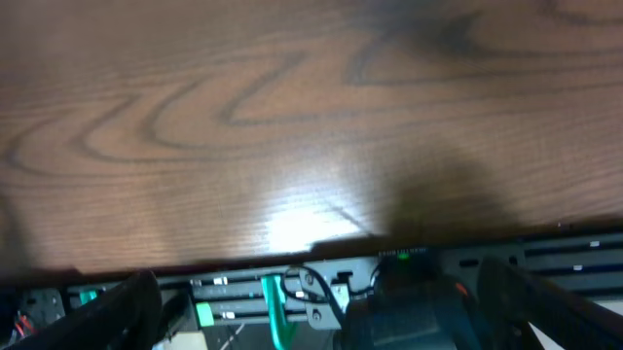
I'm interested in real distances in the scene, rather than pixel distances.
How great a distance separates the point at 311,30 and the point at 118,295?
29.2cm

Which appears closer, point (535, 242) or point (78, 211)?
point (535, 242)

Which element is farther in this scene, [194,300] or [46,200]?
[46,200]

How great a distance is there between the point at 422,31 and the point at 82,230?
45.0 cm

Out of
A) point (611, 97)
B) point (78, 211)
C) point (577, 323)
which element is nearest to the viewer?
point (577, 323)

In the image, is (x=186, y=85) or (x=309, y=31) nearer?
(x=309, y=31)

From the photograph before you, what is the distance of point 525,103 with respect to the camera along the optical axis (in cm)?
27.7

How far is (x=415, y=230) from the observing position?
0.31 metres

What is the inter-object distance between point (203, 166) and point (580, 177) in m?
0.36

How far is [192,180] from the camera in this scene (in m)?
0.35

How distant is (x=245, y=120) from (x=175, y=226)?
150mm

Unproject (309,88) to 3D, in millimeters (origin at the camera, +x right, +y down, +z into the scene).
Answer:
(0, -84, 315)

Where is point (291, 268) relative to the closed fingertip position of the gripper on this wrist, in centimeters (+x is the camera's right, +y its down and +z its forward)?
(-1.7, 6.1, 22.3)

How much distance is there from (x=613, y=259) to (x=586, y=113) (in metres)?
0.12

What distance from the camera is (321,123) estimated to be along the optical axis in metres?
0.32

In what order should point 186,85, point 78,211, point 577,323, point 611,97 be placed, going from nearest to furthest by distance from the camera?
point 577,323 < point 611,97 < point 186,85 < point 78,211

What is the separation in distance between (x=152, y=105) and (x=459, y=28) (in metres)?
0.32

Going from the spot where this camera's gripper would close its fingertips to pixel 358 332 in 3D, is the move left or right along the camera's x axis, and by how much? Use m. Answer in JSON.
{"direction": "right", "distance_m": 0.029}

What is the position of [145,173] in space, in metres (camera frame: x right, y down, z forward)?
(-0.189, 0.000, 0.364)

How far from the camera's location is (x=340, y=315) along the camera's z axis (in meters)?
0.31

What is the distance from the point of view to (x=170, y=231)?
0.37m

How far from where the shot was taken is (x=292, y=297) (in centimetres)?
32.1

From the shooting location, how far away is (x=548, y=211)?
28.4 cm

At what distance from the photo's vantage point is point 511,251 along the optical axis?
268 mm

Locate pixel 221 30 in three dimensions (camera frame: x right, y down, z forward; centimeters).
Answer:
(-9.0, -14.8, 32.6)

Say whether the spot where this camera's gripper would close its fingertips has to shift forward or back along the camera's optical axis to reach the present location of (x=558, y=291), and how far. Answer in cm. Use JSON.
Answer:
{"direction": "back", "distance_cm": 2.7}

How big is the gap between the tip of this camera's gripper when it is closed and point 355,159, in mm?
229
